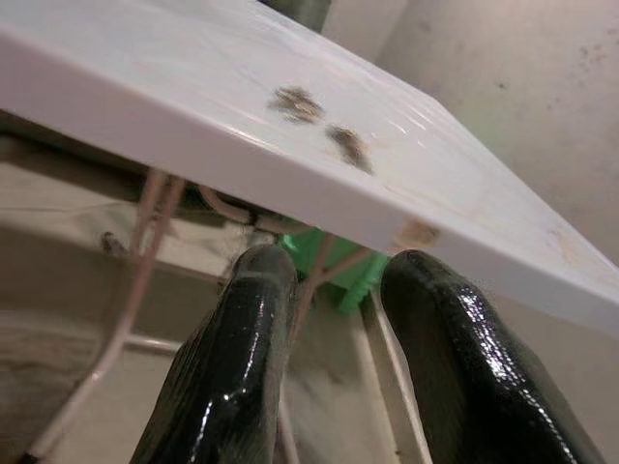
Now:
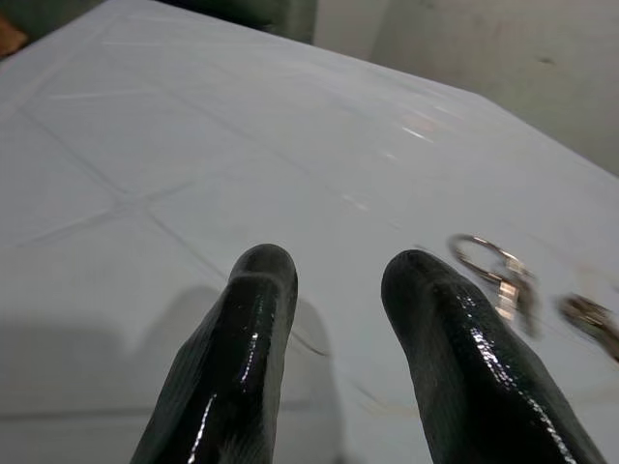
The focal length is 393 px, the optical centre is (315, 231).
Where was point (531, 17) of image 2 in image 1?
[499, 49]
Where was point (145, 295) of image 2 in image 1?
[72, 14]
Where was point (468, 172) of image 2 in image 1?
[356, 101]
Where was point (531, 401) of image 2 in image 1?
on the gripper
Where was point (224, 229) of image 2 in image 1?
[136, 26]
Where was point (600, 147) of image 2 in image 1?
[526, 163]
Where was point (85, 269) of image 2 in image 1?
out of view
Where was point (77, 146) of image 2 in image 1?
out of view
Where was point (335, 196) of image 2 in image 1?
[226, 54]
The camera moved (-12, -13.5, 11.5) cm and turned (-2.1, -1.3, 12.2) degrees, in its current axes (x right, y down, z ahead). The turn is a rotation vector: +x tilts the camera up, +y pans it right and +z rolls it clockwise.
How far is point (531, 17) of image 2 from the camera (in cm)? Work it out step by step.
Match in image 1: (499, 49)
Lens distortion: small
With the camera's turn undone = (499, 49) rotated by (2.1, 1.3, -12.2) degrees = (468, -8)
Parallax in x = 468 - 531 = -63 px
Pixels from centre = 468 - 315 = 153 px
Depth = (focal length * move right - pixels from centre * move ahead) / parallax = (393 * (-12) - 153 * 11.5) / (-63) = (-4716 - 1759.5) / (-63) = -6475.5 / (-63) = 102.8 cm
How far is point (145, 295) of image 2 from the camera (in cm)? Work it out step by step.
Match in image 1: (72, 14)
Lens distortion: small
With the camera's turn undone = (72, 14) rotated by (2.1, 1.3, -12.2) degrees = (38, 54)
Parallax in y = 54 - 295 = -241 px
Pixels from centre = 54 - 231 = -177 px
Depth = (focal length * move down - pixels from centre * move ahead) / parallax = (393 * (-13.5) - (-177) * 11.5) / (-241) = (-5305.5 - (-2035.5)) / (-241) = -3270 / (-241) = 13.6 cm
